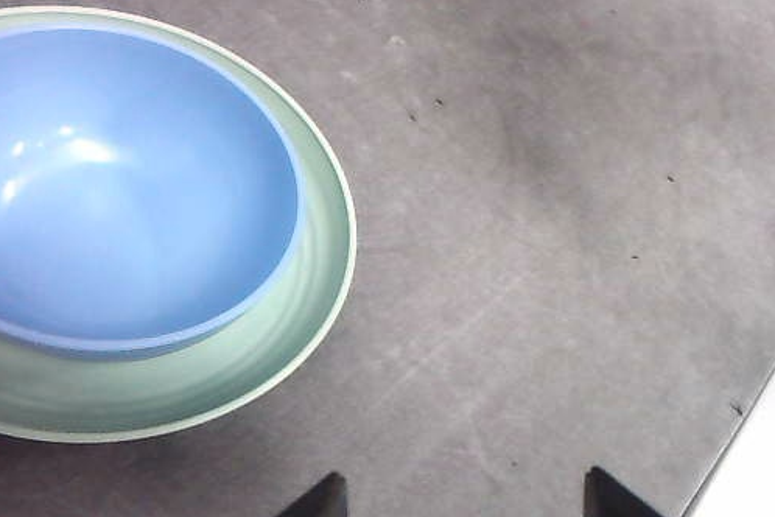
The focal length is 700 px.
Along the gripper's pointing direction, how far is the fingertip plane from the green plate at 25,391?
a: 0.288 metres
b: 0.174 metres
c: 0.105 metres
c
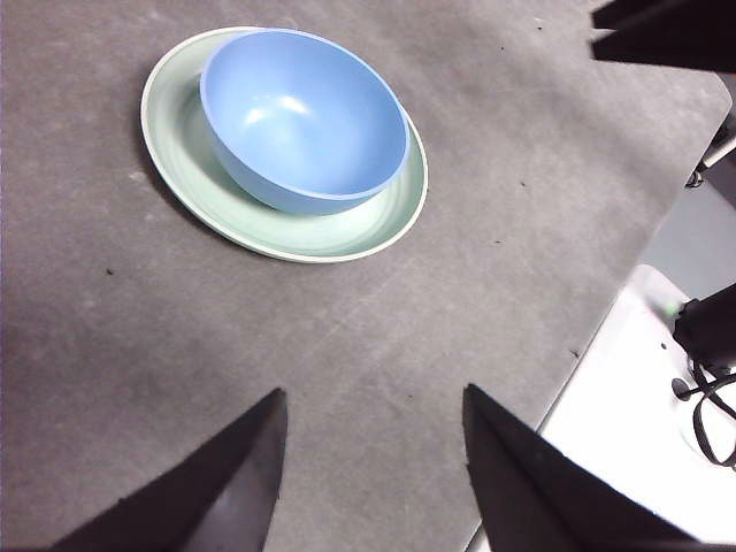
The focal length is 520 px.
Along the gripper's pointing direction, how far is the fingertip plane from the blue bowl at 311,131?
a: 0.529 metres
b: 0.174 metres
c: 0.303 metres
d: 0.924 metres
c
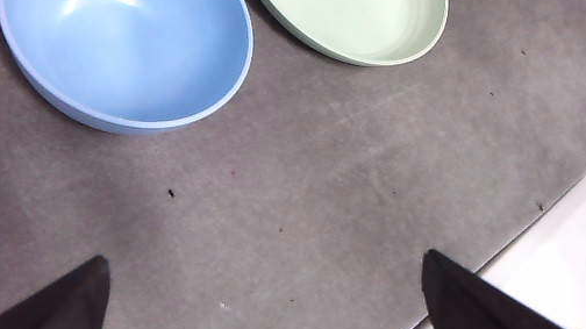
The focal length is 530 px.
Along the gripper's pointing direction, how far is the fingertip plane from the blue bowl at 126,24?
a: 0.810 metres
b: 0.536 metres
c: 0.355 metres
d: 0.235 metres
d
